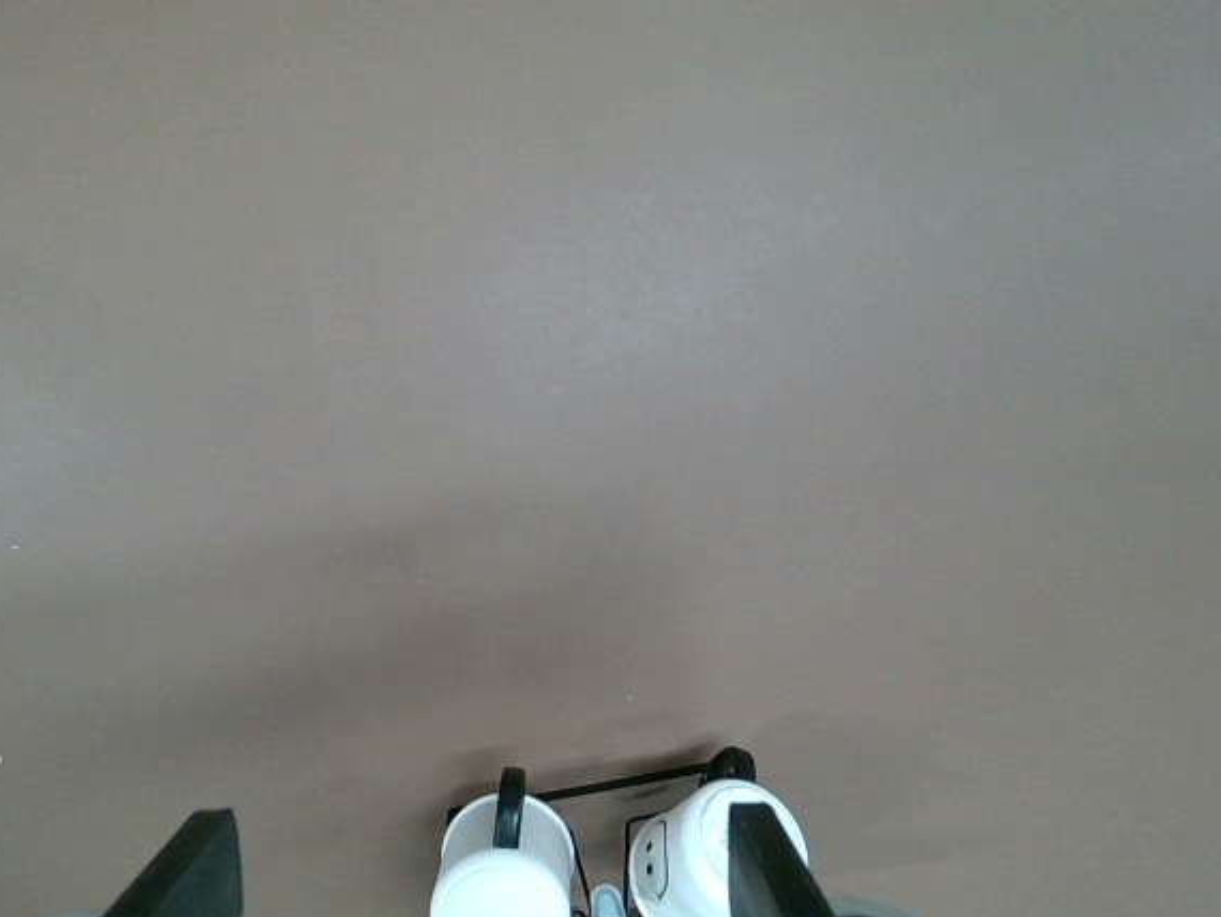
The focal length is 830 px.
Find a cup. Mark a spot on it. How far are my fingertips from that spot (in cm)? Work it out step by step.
Where the fingertips would meet: at (486, 819), depth ≈ 16.4 cm
Cup: at (500, 900), depth ≈ 50.0 cm
Forward = object depth − fingertip depth = 50.0 − 16.4 = 33.6 cm
Right of the fingertips ≈ -1.4 cm
Down from the fingertips ≈ 17.2 cm
Total distance = √(forward² + right² + down²) = √(33.6² + (-1.4)² + 17.2²) = 37.8 cm
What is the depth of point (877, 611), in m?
0.62
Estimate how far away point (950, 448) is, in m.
0.60
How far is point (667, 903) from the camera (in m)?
0.53
